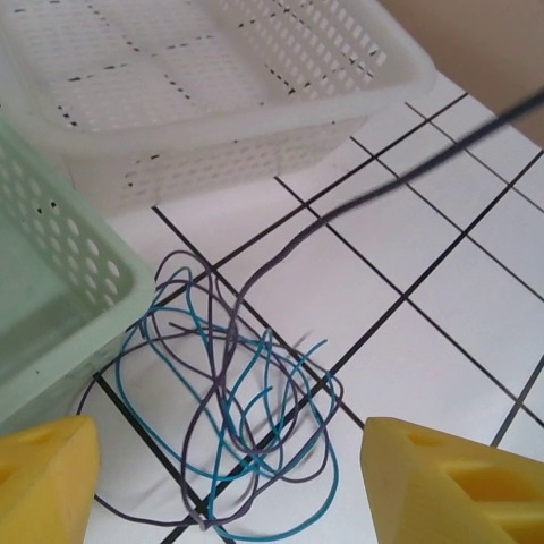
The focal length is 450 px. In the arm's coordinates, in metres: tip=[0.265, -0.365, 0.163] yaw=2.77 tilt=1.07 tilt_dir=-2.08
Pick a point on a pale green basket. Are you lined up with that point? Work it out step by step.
Pale green basket: pixel (0, 227)
Going straight down, the gripper lands at: (152, 513)
Error right in the picture ≈ -0.109 m
Error up in the picture ≈ 0.152 m
Picture right, in the arm's axes = (cos(yaw), sin(yaw)) = (cos(2.77), sin(2.77)) = (-0.932, 0.363)
Picture up, in the arm's axes = (-sin(yaw), cos(yaw)) = (-0.363, -0.932)
Move = error right × picture right + error up × picture up = -0.109 × (-0.932, 0.363) + 0.152 × (-0.363, -0.932) = (0.046, -0.181) m
Target = tip + move = (0.265, -0.365) + (0.046, -0.181) = (0.311, -0.546) m
Distance to move = √(0.046² + (-0.181)²) = 0.187 m
Lined up (within 0.02 m)? 0.187 ≥ 0.02, so no
